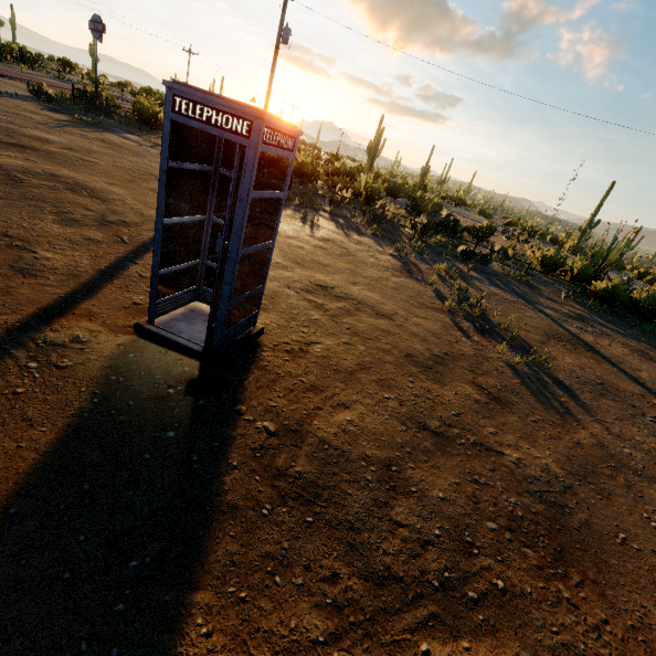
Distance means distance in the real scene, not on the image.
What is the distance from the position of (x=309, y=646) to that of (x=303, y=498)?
1.02m

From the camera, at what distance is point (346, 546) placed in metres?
2.73

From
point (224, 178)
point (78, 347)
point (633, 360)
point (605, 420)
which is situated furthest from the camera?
point (633, 360)

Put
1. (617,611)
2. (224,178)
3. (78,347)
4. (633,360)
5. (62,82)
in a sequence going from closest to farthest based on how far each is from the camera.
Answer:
(617,611)
(78,347)
(224,178)
(633,360)
(62,82)

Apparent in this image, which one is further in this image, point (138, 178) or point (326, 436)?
point (138, 178)

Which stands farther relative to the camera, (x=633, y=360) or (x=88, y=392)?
(x=633, y=360)

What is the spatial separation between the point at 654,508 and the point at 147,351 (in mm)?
6526

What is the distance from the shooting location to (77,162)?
1060 centimetres

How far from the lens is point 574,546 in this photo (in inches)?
135

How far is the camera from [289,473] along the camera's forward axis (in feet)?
10.4

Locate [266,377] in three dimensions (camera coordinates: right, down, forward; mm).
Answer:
(-747, 606, 4342)

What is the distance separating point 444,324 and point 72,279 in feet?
23.1

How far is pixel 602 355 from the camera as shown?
9.98 metres

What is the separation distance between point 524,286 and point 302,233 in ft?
35.3

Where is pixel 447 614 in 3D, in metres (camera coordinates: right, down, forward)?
(0.87, 2.09, 2.50)

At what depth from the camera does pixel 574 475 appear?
4.47m

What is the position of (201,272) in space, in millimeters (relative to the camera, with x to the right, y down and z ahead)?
(-1770, -780, 5026)

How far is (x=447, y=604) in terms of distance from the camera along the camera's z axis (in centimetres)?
257

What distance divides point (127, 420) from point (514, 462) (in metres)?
4.33

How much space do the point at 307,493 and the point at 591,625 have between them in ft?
8.12

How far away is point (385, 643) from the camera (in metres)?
2.23

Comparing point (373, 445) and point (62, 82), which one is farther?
point (62, 82)

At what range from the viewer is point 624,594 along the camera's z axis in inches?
121
